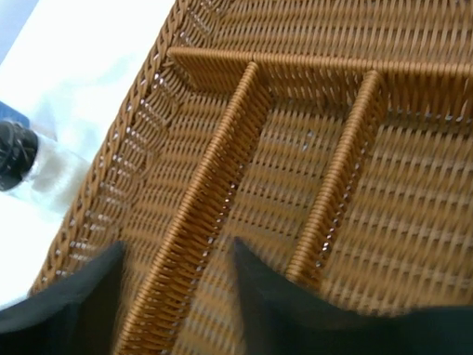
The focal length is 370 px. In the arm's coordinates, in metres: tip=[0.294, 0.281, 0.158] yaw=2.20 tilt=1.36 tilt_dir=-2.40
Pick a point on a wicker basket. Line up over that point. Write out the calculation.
Wicker basket: pixel (302, 114)
Spot straight below the gripper: (275, 300)
Gap right in the picture ≈ 0.040 m
Gap up in the picture ≈ 0.138 m
Picture right, in the arm's axes = (cos(yaw), sin(yaw)) = (cos(2.20), sin(2.20)) = (-0.589, 0.808)
Picture up, in the arm's axes = (-sin(yaw), cos(yaw)) = (-0.808, -0.589)
Move = gap right × picture right + gap up × picture up = 0.040 × (-0.589, 0.808) + 0.138 × (-0.808, -0.589) = (-0.135, -0.049) m
Goal = tip + move = (0.294, 0.281) + (-0.135, -0.049) = (0.159, 0.232) m
Length of the move = √((-0.135)² + (-0.049)²) = 0.144 m
Lined up before moving (within 0.02 m)? 0.144 ≥ 0.02, so no
